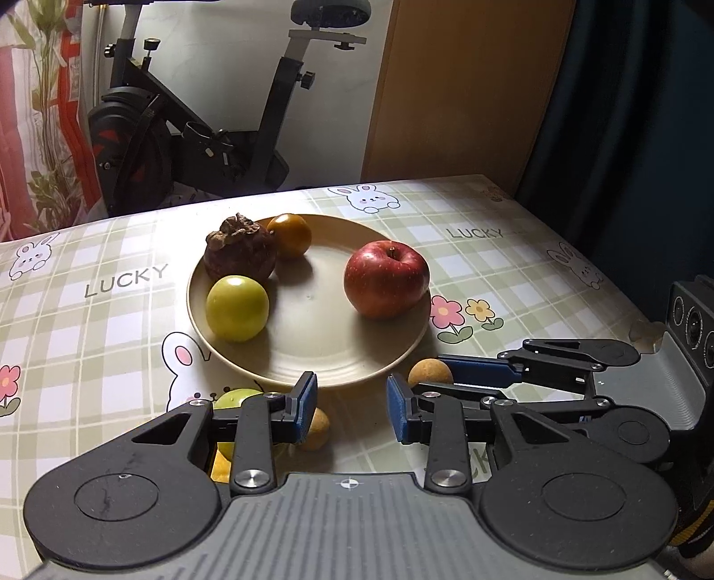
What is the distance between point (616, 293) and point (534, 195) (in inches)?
10.95

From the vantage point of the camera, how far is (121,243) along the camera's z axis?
1.004ft

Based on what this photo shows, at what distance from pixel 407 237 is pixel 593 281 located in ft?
0.922

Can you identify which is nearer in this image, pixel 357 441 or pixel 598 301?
pixel 357 441

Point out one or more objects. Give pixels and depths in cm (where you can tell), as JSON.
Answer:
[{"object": "lemon", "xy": [221, 469]}, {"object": "exercise bike", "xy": [188, 134], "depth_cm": 67.7}, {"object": "dark mangosteen", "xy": [239, 254], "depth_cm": 24.0}, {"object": "small orange fruit", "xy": [290, 234], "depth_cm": 28.7}, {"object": "beige plate", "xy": [313, 366]}, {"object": "red apple", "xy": [386, 279], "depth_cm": 23.1}]

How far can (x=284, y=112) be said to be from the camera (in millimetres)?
812

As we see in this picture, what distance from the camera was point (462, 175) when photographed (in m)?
0.567

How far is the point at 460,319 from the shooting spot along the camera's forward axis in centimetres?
29.2

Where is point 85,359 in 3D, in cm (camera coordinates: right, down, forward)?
(-21.1, 4.7, 20.3)

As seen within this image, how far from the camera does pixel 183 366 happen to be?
0.722 feet

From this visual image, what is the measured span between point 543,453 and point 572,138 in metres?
0.619

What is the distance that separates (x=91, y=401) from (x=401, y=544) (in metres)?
0.244

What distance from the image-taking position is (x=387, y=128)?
0.544 meters

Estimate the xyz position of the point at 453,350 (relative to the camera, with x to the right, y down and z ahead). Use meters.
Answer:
(0.085, 0.041, 0.265)

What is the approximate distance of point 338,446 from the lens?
0.198m

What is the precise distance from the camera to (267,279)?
0.883 ft

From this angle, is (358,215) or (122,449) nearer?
(122,449)
